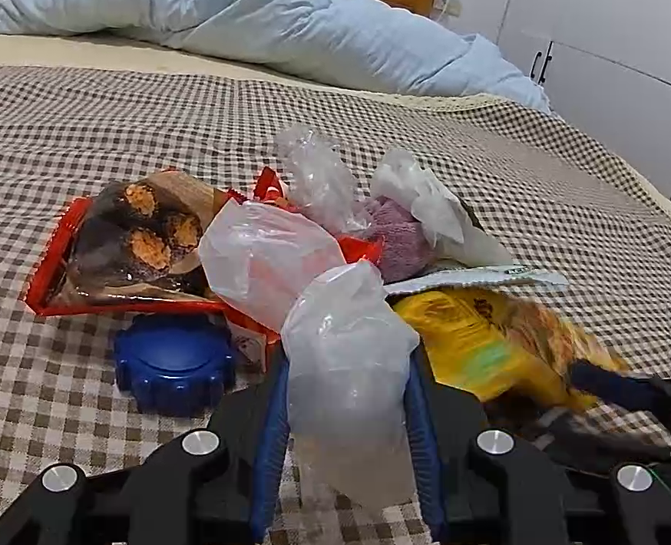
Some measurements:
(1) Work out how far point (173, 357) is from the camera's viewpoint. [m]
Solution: 0.179
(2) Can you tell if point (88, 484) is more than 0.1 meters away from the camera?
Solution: No.
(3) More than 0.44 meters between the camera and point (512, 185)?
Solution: Yes.
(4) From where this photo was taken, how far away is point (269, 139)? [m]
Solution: 0.505
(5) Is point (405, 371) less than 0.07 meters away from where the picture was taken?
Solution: No.
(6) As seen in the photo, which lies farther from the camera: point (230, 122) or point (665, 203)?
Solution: point (665, 203)
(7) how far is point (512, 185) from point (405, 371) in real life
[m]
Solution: 0.518
